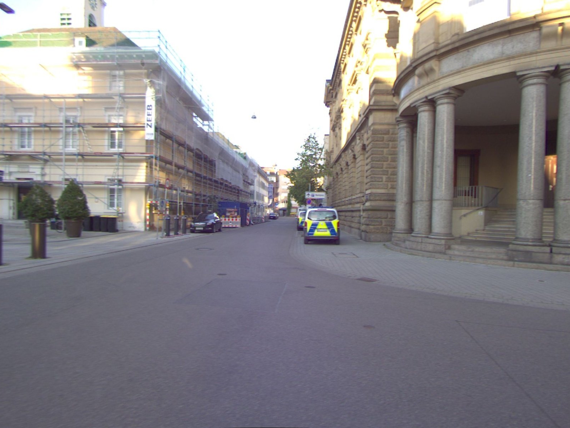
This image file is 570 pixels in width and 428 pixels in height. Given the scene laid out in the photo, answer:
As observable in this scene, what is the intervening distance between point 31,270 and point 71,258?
2.21 meters

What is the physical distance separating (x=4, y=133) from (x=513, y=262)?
32.5 metres

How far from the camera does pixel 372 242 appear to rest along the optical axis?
58.2 feet

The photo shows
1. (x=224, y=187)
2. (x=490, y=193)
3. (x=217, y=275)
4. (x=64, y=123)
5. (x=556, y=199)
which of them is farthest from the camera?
(x=224, y=187)

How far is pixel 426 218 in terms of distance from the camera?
46.9 feet

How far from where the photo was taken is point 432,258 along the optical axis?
1216cm

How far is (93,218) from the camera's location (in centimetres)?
2304

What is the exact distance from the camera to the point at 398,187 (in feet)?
56.0

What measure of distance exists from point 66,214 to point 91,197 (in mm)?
7343

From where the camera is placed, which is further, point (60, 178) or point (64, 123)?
point (64, 123)

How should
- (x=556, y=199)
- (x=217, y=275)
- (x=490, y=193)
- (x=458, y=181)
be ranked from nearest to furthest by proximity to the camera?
(x=217, y=275) → (x=556, y=199) → (x=490, y=193) → (x=458, y=181)

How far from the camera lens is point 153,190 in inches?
1082

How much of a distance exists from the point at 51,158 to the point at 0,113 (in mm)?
4467

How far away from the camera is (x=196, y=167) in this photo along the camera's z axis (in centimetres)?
4007

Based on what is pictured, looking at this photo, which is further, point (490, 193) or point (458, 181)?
point (458, 181)

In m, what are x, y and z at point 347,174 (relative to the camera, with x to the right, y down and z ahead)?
(5.23, -3.17, 29.63)

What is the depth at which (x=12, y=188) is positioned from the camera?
2563cm

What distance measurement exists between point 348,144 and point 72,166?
20.9 metres

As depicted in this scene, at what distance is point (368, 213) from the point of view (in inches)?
795

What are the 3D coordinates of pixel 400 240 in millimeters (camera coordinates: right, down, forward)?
(4925, 1115, 15294)

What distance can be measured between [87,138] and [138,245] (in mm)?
15740

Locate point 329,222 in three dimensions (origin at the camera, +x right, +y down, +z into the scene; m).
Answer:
(2.27, 0.41, 18.09)

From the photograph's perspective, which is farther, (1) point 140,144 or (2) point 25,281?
(1) point 140,144
